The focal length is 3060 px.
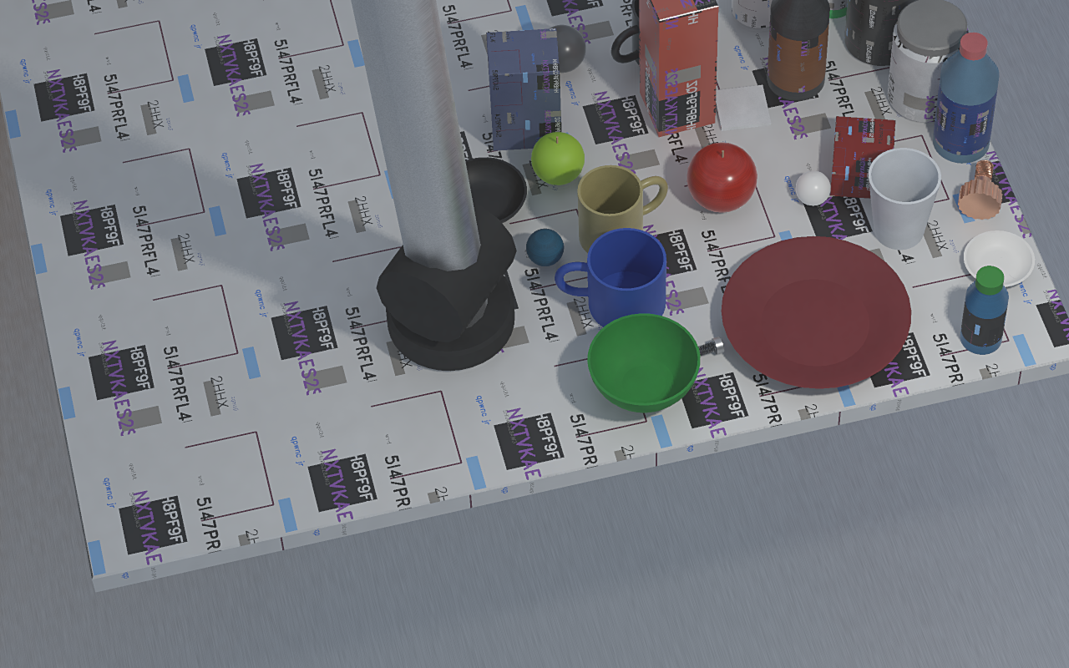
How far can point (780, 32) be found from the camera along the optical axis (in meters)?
3.501

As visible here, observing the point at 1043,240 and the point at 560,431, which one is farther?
the point at 1043,240

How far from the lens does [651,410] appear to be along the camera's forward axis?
3289mm

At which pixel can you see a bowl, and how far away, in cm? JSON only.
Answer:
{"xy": [644, 362], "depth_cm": 336.2}

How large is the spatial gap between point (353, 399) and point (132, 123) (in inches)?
19.09

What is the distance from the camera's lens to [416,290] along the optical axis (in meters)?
3.279

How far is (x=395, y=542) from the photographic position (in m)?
3.976

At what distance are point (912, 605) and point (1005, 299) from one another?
0.710 meters

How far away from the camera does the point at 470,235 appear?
3256 millimetres

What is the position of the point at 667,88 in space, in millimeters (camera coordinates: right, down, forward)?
(152, -280, 3490)

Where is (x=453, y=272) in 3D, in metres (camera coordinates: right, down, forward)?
(-0.086, -0.066, 3.273)

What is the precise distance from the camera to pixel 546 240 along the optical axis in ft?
11.217

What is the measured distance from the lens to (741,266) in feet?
11.190

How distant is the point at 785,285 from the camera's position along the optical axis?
11.219 ft

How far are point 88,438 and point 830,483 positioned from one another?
1.110 meters

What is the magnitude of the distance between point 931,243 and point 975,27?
1.089m

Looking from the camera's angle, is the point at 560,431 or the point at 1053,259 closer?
the point at 560,431

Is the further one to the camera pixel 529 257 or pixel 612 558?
pixel 612 558

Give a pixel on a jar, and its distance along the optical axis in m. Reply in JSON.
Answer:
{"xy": [922, 55], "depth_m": 3.467}
